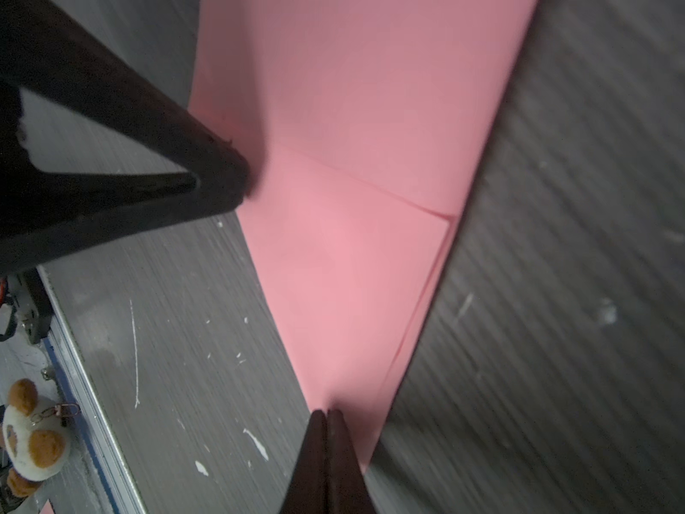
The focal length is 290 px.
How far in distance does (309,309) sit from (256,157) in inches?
1.87

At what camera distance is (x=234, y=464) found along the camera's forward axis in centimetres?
13.3

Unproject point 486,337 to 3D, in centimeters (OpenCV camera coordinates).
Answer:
(3.2, 1.7, 6.6)

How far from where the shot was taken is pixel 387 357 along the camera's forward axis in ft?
0.260

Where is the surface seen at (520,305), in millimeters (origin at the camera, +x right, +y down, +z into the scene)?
(37, 10, 62)

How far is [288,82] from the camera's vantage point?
76 millimetres

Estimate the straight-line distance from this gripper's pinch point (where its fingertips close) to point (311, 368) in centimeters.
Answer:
1.8

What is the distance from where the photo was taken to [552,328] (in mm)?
59

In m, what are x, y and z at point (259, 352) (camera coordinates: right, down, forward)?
(-0.032, 0.034, 0.109)

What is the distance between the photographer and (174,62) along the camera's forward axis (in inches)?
4.06

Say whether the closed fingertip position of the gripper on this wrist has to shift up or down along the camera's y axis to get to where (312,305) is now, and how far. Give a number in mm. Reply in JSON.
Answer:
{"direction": "up", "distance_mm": 37}

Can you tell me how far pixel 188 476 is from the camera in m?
0.161

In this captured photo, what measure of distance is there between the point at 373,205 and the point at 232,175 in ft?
0.147

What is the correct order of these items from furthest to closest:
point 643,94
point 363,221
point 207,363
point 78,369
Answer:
point 78,369 > point 207,363 > point 363,221 > point 643,94

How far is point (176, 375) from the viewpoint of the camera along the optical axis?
5.80 inches

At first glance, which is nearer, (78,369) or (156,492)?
(156,492)

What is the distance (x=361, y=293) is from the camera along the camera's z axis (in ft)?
0.259

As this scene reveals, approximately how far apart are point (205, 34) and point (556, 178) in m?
0.104

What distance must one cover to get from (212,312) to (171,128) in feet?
0.239

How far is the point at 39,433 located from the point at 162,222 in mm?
303

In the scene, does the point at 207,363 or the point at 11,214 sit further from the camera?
the point at 207,363

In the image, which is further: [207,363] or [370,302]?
[207,363]

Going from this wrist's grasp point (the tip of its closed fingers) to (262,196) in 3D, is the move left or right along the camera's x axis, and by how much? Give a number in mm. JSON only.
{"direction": "left", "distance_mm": 21}

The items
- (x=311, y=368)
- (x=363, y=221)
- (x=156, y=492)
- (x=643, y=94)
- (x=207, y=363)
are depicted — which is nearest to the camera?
(x=643, y=94)

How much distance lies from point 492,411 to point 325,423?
0.147ft

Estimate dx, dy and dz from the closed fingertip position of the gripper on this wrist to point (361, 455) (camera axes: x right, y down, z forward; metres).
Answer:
(0.010, 0.008, -0.003)

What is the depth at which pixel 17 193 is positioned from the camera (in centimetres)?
6.5
